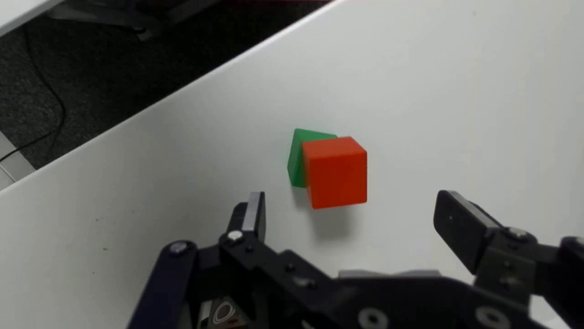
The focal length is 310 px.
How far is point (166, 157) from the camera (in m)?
0.35
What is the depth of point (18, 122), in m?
1.16
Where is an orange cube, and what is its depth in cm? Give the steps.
Pixel: (335, 156)
Edges: (305, 175), (366, 169)
Size in pixels = sqrt((366 - 305)^2 + (175 - 169)^2) = 61 px
Actual size: about 5.5 cm
Depth = focal length * actual size / size in pixels = 310 * 5.5 / 61 = 28.0 cm
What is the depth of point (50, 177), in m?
0.35
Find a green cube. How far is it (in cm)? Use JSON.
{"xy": [303, 135], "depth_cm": 33.8}
